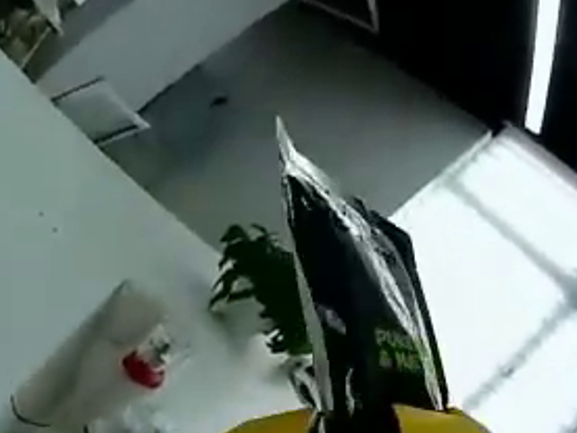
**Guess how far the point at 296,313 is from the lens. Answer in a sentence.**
The camera is 1.06 m from the point at 296,313.

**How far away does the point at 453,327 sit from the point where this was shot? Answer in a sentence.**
I'd say 2.39 m.

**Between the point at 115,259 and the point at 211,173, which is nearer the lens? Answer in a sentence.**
The point at 115,259 is closer.

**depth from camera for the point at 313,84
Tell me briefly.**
Somewhere near 3.44 m.

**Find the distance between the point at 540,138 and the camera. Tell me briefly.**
Roughly 2.66 m.

